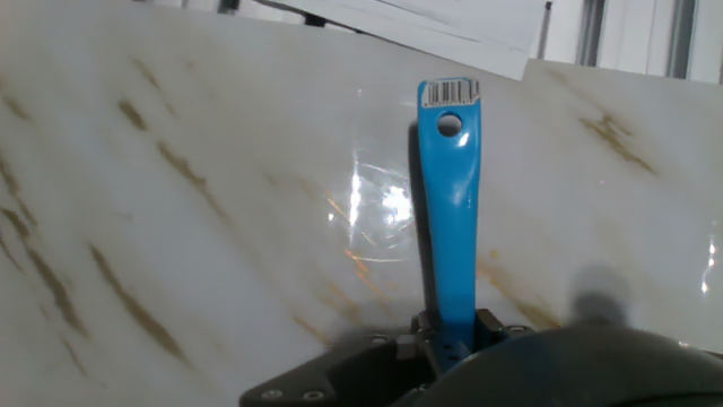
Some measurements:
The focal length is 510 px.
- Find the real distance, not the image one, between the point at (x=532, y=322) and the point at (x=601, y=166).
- 8.3 centimetres
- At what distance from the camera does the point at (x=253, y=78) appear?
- 25.6 centimetres
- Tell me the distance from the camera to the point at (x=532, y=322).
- 24.1 centimetres
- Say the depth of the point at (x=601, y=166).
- 25.0 centimetres
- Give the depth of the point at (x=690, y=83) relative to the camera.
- 25.5 centimetres
